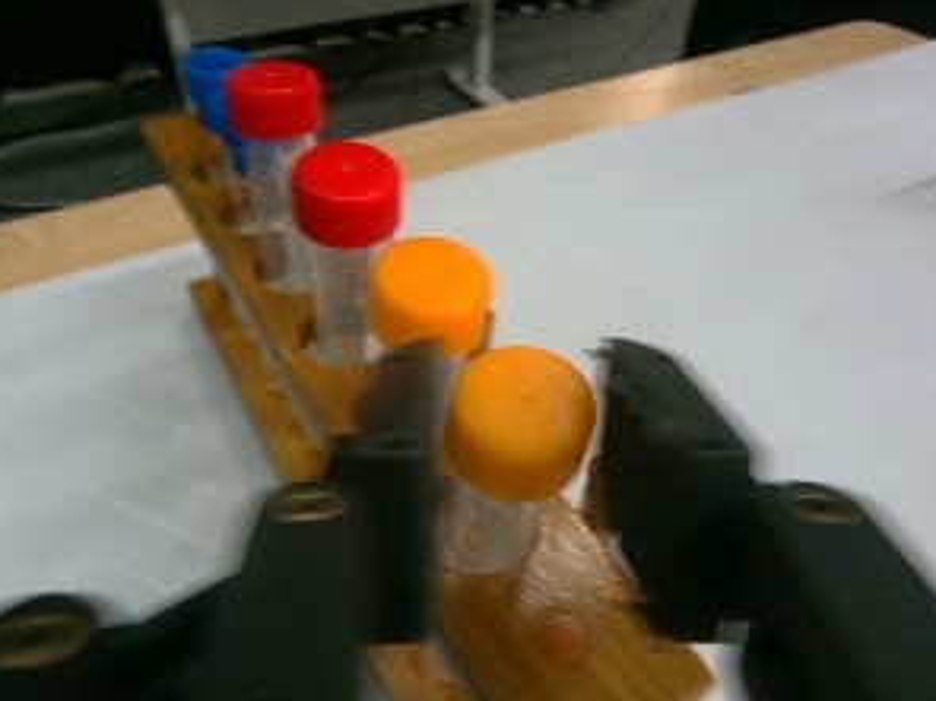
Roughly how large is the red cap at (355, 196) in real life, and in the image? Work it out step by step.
True size ≈ 1.9 cm
Opposite edges: (293, 196), (398, 196)
Size in the image = 398 − 293 = 105 px
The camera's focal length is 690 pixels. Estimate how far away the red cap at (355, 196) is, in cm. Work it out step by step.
Distance from the camera = focal length × true size ÷ size in the image = 690 × 1.9 ÷ 105 = 12.5 cm
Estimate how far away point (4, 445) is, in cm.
24.0
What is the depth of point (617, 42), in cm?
214.8
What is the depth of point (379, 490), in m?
0.074
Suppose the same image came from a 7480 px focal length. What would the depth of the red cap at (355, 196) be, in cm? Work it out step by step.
Distance from the camera = focal length × true size ÷ size in the image = 7480 × 1.9 ÷ 105 = 135.4 cm
